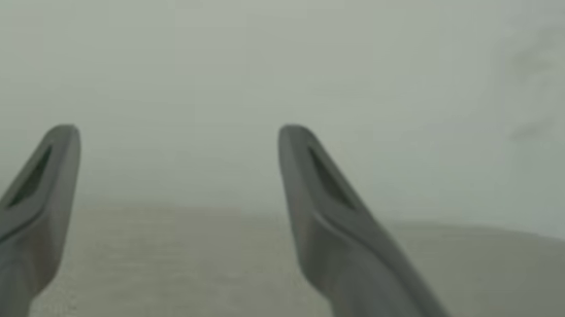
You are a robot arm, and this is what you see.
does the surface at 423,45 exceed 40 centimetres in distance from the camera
Yes

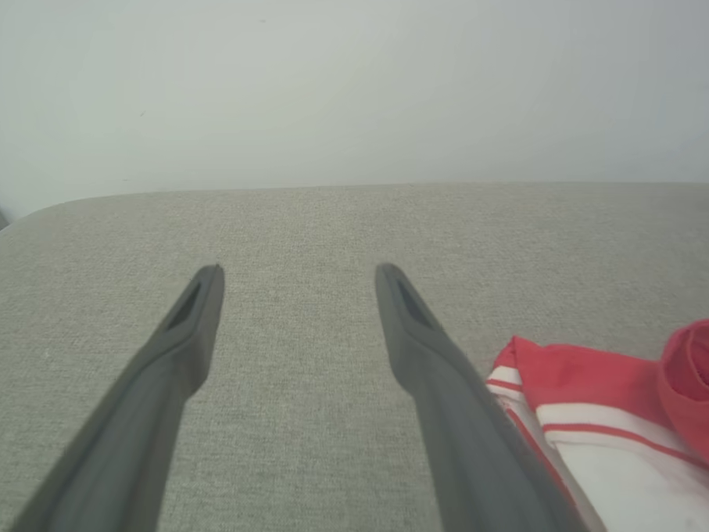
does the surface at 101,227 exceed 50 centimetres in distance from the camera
No

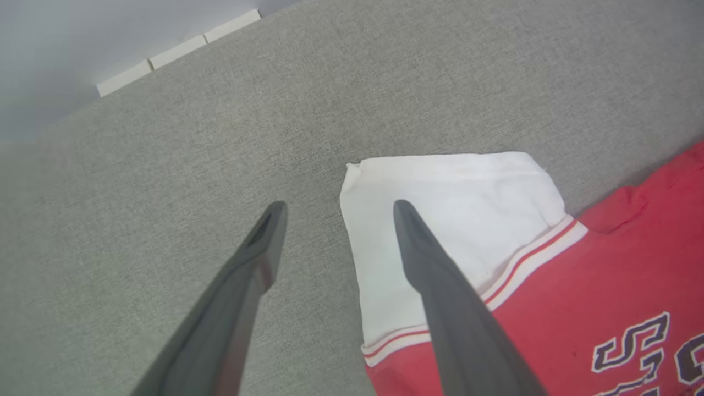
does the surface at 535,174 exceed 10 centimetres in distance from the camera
Yes

